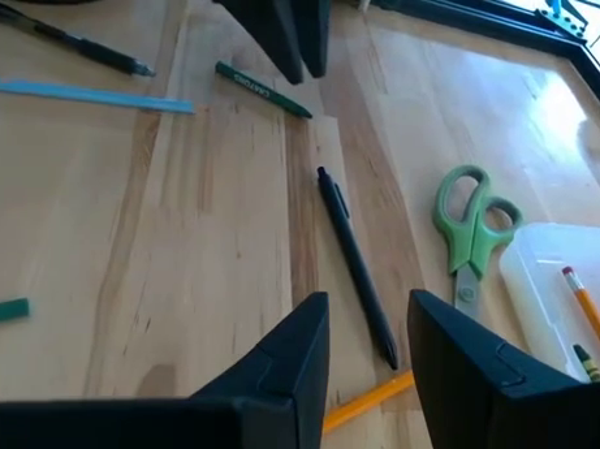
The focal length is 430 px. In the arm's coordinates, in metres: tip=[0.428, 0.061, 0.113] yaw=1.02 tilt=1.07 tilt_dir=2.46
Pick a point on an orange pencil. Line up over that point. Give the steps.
Orange pencil: pixel (367, 398)
Spot straight below the gripper: (288, 433)
Error right in the picture ≈ 0.039 m
Error up in the picture ≈ 0.019 m
Picture right, in the arm's axes = (cos(yaw), sin(yaw)) = (cos(1.02), sin(1.02)) = (0.523, 0.852)
Picture up, in the arm's axes = (-sin(yaw), cos(yaw)) = (-0.852, 0.523)
Move = error right * picture right + error up * picture up = 0.039 * (0.523, 0.852) + 0.019 * (-0.852, 0.523) = (0.004, 0.043) m
Goal = tip + move = (0.428, 0.061) + (0.004, 0.043) = (0.432, 0.104) m
Distance to move = sqrt(0.004^2 + 0.043^2) = 0.043 m
Lined up before the move (within 0.02 m)? 0.043 >= 0.02, so no
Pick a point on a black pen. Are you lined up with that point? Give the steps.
Black pen: pixel (357, 266)
Spot straight below the gripper: (288, 433)
Error right in the picture ≈ 0.035 m
Error up in the picture ≈ 0.096 m
Picture right, in the arm's axes = (cos(yaw), sin(yaw)) = (cos(1.02), sin(1.02)) = (0.523, 0.852)
Picture up, in the arm's axes = (-sin(yaw), cos(yaw)) = (-0.852, 0.523)
Move = error right * picture right + error up * picture up = 0.035 * (0.523, 0.852) + 0.096 * (-0.852, 0.523) = (-0.063, 0.080) m
Goal = tip + move = (0.428, 0.061) + (-0.063, 0.080) = (0.365, 0.141) m
Distance to move = sqrt((-0.063)^2 + 0.080^2) = 0.102 m
Lined up (within 0.02 m)? 0.102 >= 0.02, so no
